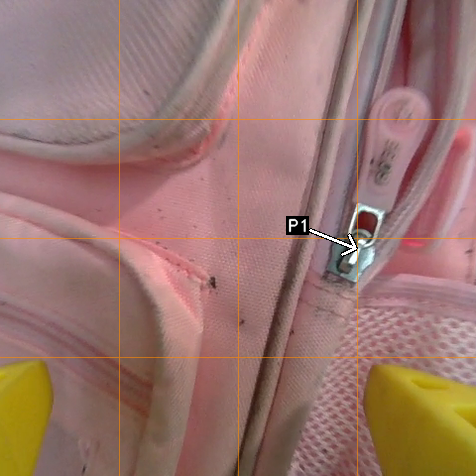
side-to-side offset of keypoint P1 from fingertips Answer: 3.6 cm right or so.
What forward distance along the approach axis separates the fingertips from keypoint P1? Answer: That'd be 1.6 cm.
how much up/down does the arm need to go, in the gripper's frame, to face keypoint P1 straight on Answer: About 2.8 cm up.
